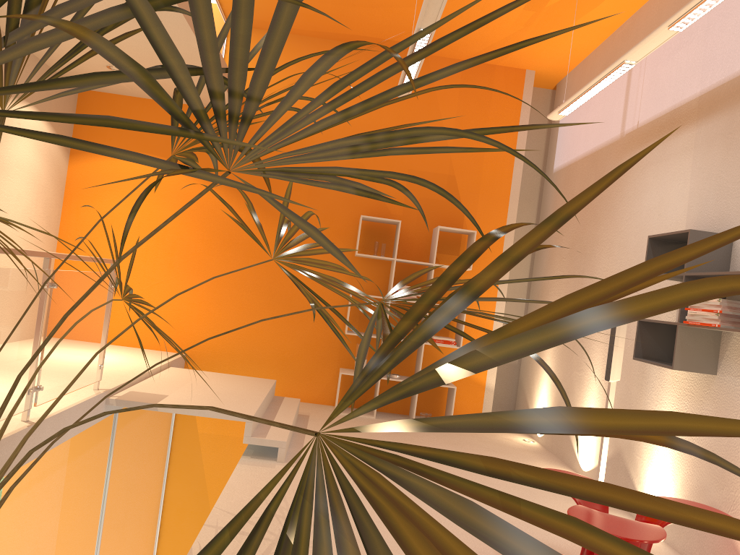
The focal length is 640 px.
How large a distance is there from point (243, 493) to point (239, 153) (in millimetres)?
4006

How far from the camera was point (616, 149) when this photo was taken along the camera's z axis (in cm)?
534

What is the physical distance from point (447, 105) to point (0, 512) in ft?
17.9

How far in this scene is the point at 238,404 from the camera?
4770mm

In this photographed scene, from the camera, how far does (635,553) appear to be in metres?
0.58

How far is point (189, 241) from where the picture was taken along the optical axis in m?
6.72

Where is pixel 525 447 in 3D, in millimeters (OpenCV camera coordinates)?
(1447, 1588, 5981)

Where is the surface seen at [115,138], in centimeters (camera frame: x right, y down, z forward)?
(-266, -145, 669)

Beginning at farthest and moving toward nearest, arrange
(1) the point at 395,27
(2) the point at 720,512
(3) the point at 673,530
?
(1) the point at 395,27 > (3) the point at 673,530 > (2) the point at 720,512

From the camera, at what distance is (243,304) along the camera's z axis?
6742 millimetres

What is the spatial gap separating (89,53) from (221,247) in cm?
563

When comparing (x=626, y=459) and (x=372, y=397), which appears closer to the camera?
(x=626, y=459)

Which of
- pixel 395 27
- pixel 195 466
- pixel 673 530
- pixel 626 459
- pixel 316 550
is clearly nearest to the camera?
pixel 316 550

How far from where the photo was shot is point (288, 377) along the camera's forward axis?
6.76m

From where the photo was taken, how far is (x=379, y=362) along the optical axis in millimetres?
807

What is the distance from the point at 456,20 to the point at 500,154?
1.55m

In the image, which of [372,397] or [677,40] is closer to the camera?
[677,40]

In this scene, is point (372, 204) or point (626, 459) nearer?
point (626, 459)

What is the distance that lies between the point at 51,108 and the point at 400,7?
3.45 meters

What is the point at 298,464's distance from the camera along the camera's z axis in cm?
73

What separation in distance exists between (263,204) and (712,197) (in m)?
4.32

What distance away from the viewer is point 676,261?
0.73 metres

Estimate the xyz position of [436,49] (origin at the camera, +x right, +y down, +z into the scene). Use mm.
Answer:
(94, -321, 901)
